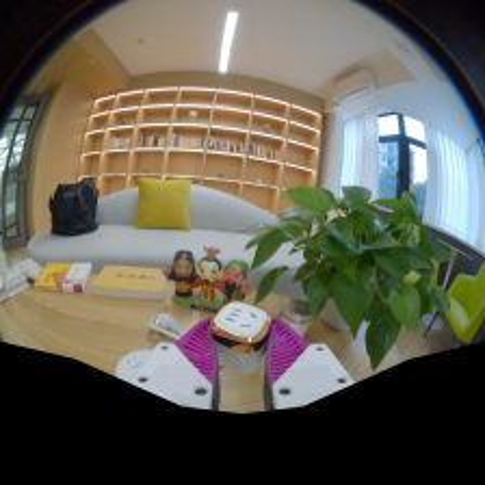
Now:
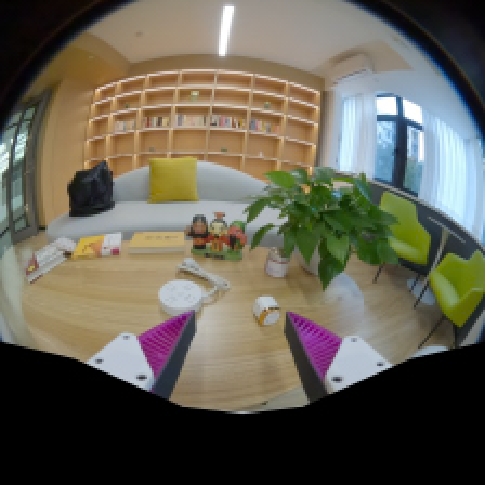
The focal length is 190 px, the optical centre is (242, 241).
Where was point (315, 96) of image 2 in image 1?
[315, 119]
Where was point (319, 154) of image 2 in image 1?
[319, 181]
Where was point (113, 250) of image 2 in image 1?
[76, 286]
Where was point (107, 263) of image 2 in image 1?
[68, 301]
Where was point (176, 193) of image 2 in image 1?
[166, 219]
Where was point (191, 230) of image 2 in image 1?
[172, 272]
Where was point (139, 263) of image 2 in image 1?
[103, 310]
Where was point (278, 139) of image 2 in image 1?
[277, 165]
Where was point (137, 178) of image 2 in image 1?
[125, 199]
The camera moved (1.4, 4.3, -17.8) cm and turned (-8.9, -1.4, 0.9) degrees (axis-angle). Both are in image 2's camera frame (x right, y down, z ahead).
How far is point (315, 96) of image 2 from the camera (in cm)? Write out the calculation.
Match in image 1: (315, 119)
Lens distortion: too large to triangulate
Depth ≈ 235.1 cm
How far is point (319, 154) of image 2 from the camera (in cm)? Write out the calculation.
Match in image 1: (319, 181)
Lens distortion: too large to triangulate
Depth ≈ 286.6 cm
